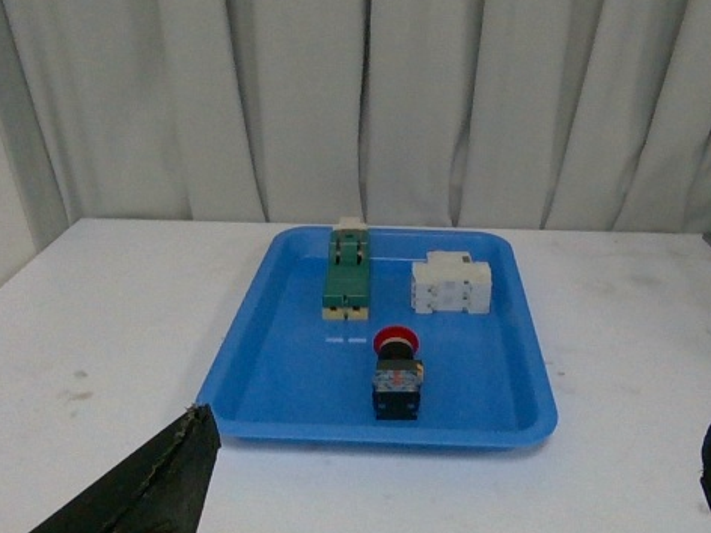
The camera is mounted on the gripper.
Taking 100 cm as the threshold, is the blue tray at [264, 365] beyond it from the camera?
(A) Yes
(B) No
(B)
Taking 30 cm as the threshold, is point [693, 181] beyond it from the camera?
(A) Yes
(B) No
(A)
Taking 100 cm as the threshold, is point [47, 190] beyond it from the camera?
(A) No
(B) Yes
(A)
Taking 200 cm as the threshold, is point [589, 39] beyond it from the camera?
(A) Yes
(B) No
(B)
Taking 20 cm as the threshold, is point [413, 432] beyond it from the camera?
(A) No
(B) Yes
(B)
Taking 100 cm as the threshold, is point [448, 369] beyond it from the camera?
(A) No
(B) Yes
(A)
